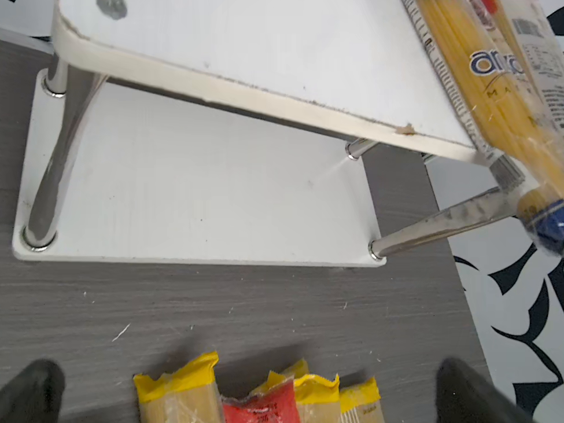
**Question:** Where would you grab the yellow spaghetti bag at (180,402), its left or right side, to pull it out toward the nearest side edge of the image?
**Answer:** left

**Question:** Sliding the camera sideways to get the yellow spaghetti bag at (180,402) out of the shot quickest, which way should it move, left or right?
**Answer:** right

